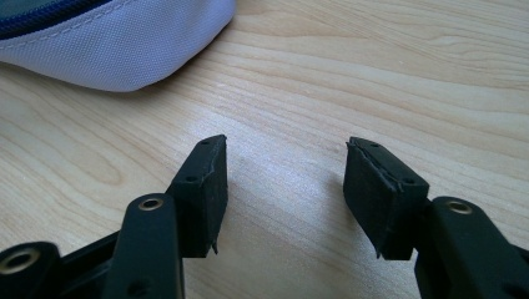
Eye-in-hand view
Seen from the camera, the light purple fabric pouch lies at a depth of 10.0 centimetres.
